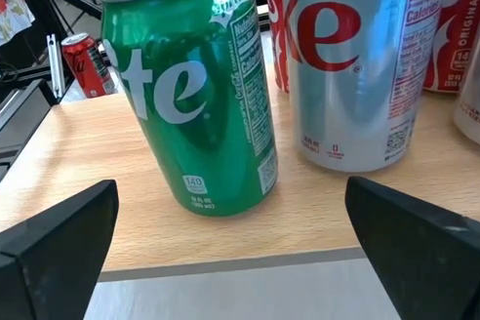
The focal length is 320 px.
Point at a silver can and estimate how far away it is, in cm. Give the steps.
Location: (350, 66)
Opposite edges: (289, 70), (424, 70)
Size in the image = 424 − 289 = 135 px
True size ≈ 6.1 cm
Distance from the camera = focal length × true size ÷ size in the image = 320 × 6.1 ÷ 135 = 14.5 cm
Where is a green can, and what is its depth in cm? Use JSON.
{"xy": [188, 96], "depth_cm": 12.3}
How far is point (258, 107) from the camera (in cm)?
13.7
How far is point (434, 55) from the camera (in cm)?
19.4
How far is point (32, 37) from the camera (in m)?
3.270
